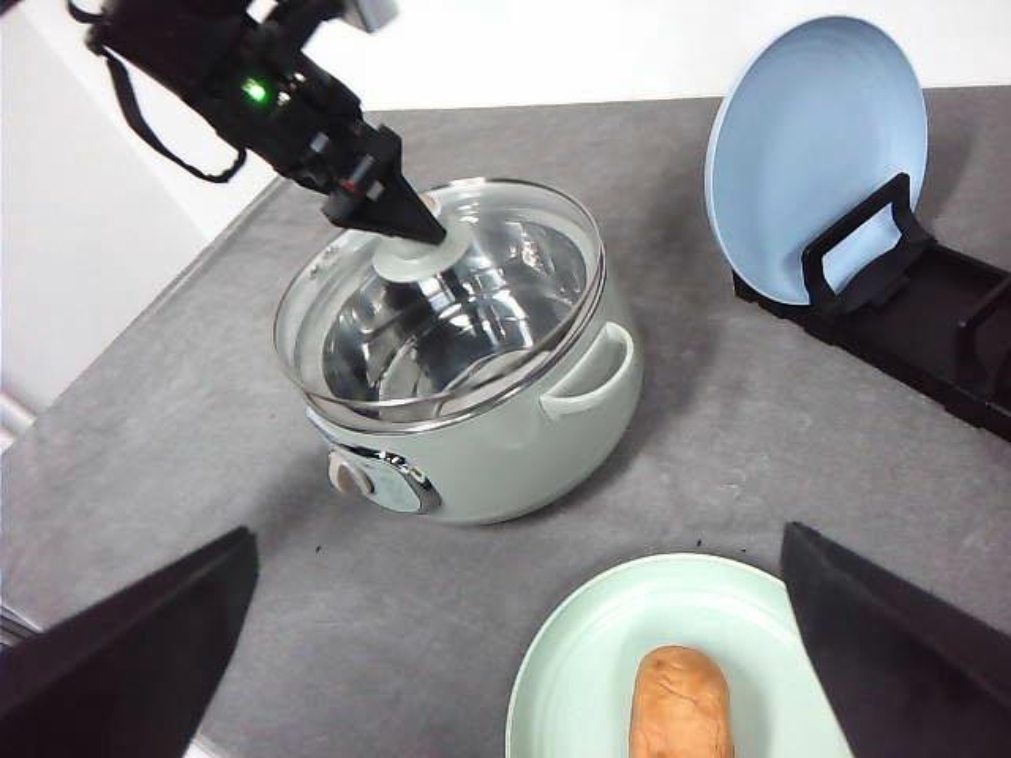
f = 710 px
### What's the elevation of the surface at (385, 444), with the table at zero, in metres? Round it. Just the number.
0.12

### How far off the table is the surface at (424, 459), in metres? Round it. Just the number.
0.11

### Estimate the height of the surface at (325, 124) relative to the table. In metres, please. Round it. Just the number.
0.28

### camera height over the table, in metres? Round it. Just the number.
0.44

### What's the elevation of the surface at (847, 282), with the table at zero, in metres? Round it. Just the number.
0.02

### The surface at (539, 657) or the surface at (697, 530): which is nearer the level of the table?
surface at (697, 530)

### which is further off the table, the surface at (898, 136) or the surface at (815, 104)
surface at (815, 104)

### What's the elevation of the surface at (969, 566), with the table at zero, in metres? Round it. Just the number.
0.00

